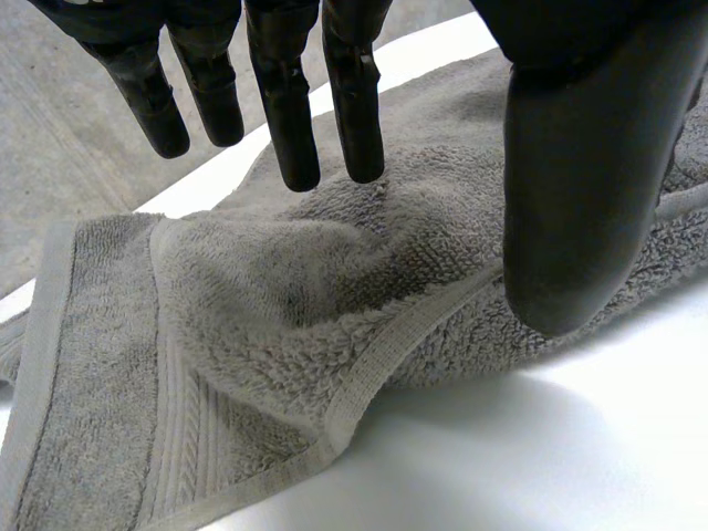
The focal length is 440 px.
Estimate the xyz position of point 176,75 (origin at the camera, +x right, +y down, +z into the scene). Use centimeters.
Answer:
(-26.4, -28.6, 63.6)

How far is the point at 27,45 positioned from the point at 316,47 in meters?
0.449

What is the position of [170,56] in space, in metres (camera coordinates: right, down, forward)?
(-0.268, -0.309, 0.627)

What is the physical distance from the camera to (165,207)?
0.565 m

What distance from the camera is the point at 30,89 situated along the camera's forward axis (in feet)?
1.718

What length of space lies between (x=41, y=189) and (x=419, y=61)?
527 mm

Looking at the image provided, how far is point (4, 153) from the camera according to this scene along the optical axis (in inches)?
20.26

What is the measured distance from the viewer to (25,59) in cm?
51.8

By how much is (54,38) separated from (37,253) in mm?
270

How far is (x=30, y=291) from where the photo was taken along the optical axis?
0.515 m

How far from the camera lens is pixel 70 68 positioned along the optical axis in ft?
1.797

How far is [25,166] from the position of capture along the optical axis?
1.736 ft

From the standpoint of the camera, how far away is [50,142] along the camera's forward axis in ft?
1.783

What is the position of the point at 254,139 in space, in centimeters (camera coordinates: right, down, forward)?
(-15.4, -20.0, 66.8)

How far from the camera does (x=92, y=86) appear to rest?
1.859ft
